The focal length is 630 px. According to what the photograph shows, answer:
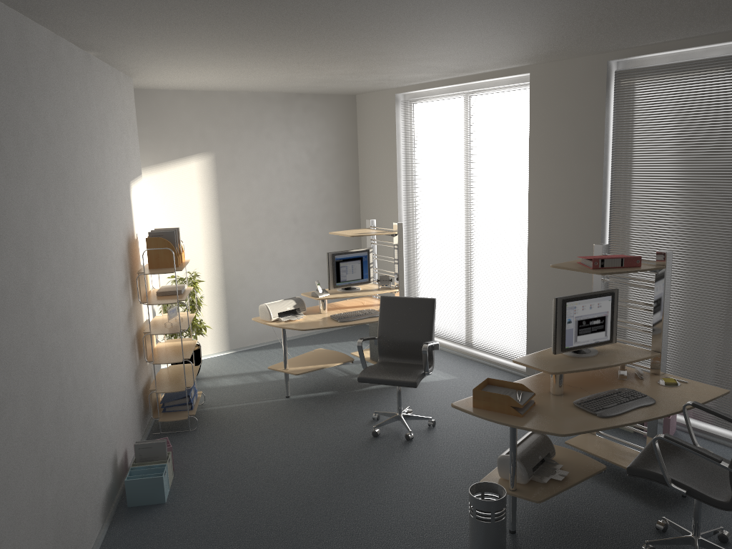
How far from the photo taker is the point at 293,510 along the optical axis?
4.10 meters

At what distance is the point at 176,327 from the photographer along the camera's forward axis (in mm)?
5295

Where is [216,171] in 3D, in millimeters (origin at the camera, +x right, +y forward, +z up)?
(-1679, 7108, 1158)

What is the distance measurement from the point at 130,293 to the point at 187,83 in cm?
230

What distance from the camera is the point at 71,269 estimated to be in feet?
12.0

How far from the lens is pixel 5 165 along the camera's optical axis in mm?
2839

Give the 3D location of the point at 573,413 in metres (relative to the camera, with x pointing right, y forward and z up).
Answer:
(1.20, 3.67, -0.81)

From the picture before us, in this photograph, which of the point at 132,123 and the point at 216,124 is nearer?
the point at 132,123

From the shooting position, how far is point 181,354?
538 cm

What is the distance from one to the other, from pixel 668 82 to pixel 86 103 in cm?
423

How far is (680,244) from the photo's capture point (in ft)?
16.2

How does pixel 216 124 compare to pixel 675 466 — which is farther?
pixel 216 124

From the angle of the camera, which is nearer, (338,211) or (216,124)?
(216,124)

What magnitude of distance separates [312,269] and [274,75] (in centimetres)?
280

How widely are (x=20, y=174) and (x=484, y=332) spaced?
4.95 metres

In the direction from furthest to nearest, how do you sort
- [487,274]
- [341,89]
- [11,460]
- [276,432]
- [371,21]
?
[341,89]
[487,274]
[276,432]
[371,21]
[11,460]

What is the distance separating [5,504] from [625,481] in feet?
12.1

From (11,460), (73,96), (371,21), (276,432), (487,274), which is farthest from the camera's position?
(487,274)

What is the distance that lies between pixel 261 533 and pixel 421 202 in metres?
4.63

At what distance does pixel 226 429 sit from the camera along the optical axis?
5373mm

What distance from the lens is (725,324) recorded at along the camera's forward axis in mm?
4745

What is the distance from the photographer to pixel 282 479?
4507 mm

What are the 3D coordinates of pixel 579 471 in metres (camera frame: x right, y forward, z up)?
(1.32, 3.91, -1.22)
